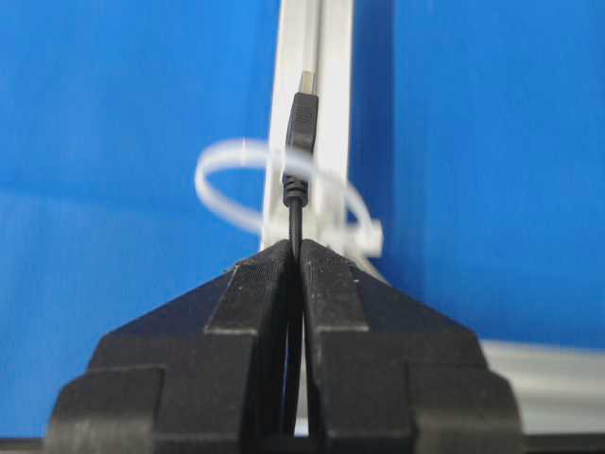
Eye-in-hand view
(1) Estimate how far from the lens pixel x=431, y=233 is. Use inches. Format: JSON
Solution: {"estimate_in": 9.7}
(2) From where this photo was taken, how far away is pixel x=124, y=96 (inches)? Format: JSON
Solution: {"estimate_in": 10.3}
(3) What distance is pixel x=318, y=199 from the camera at (inches)? Format: JSON
Solution: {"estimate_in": 8.4}
(4) Checking: how far is pixel x=301, y=111 from my camera right now (inches)? Format: JSON
Solution: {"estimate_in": 6.1}
(5) How far does pixel x=419, y=379 lie from the point of view of this shot (inches)? Format: JSON
Solution: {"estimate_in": 3.2}
(6) Compared to pixel x=513, y=261, how much farther from the lens is pixel x=481, y=32 (inches)? Format: JSON
Solution: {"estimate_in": 1.8}
(7) how far apart pixel x=419, y=379 and pixel x=318, y=199
Use inches. Format: JSON
Solution: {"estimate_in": 5.4}
